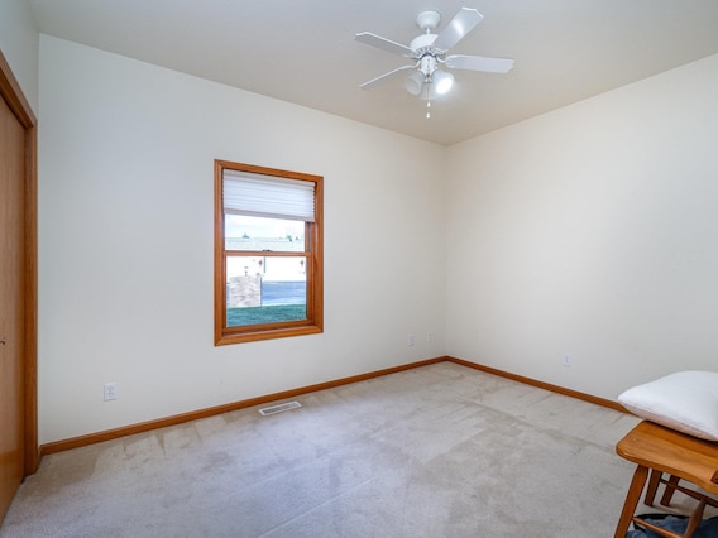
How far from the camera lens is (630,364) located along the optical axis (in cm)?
302

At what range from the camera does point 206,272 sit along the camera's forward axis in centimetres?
309

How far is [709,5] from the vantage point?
2.02 metres

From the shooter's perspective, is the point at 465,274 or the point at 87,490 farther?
the point at 465,274

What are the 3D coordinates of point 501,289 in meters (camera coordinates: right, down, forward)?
(1.64, 0.24, 4.06)

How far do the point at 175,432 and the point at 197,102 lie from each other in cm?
261

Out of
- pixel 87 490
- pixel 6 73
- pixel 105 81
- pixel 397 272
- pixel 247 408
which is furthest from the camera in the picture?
pixel 397 272

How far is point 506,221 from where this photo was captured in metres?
4.00

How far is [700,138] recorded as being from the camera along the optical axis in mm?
2608

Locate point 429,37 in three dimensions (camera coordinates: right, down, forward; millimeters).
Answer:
(409, -1335, 2058)

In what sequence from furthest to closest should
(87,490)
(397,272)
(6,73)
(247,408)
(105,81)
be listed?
1. (397,272)
2. (247,408)
3. (105,81)
4. (87,490)
5. (6,73)

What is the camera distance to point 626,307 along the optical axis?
9.98 feet

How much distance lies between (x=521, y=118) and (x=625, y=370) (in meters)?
2.63

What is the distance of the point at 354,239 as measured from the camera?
155 inches

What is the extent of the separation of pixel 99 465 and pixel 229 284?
1557 millimetres

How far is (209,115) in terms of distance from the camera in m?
3.08

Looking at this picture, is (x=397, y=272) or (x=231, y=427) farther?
(x=397, y=272)

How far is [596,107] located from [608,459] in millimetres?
2922

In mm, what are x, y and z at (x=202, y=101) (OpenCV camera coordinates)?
(-1285, -1390, 3057)

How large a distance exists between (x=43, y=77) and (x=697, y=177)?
15.5ft

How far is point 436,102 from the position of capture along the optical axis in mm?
3391

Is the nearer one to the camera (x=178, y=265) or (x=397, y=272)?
(x=178, y=265)

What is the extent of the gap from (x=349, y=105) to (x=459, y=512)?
3.34 m
